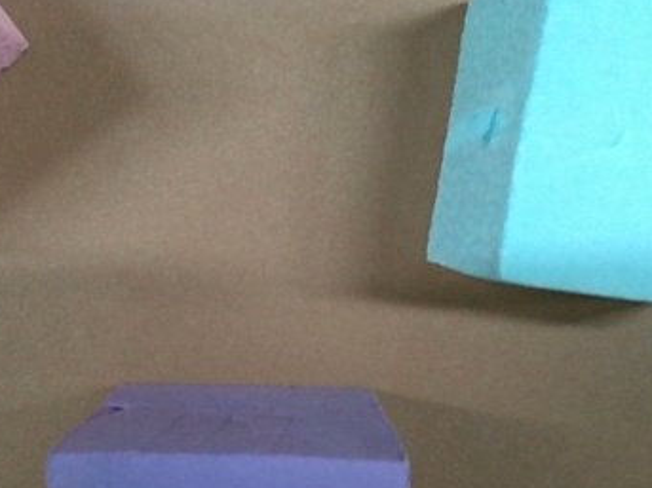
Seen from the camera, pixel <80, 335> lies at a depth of 0.17 meters.
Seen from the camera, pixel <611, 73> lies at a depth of 0.11 meters.
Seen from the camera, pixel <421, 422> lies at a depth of 0.18 meters.
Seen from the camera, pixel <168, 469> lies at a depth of 0.11 meters.
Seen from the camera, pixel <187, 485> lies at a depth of 0.11 meters.
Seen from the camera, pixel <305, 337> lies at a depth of 0.17 meters.
